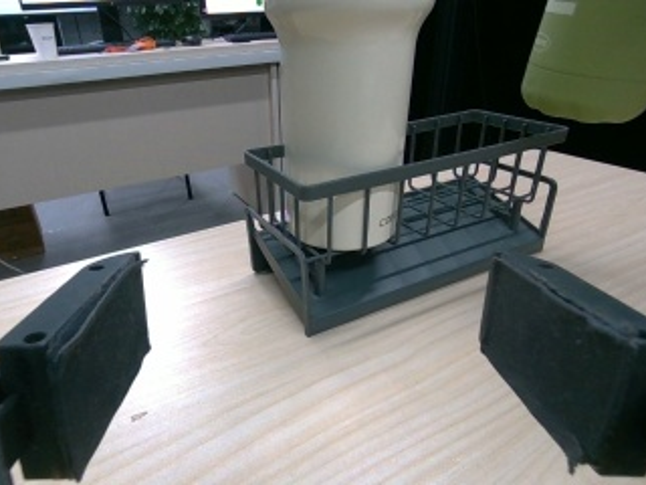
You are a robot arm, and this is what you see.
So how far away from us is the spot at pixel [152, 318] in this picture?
approx. 30.7 cm
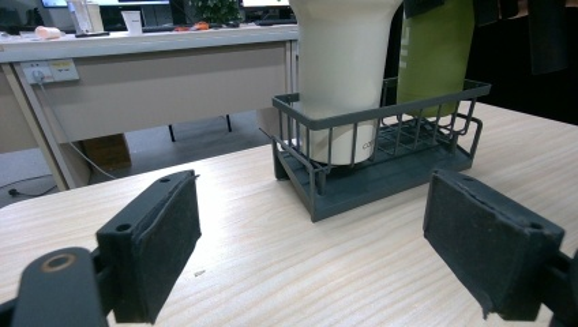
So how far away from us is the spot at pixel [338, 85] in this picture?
approx. 25.5 cm
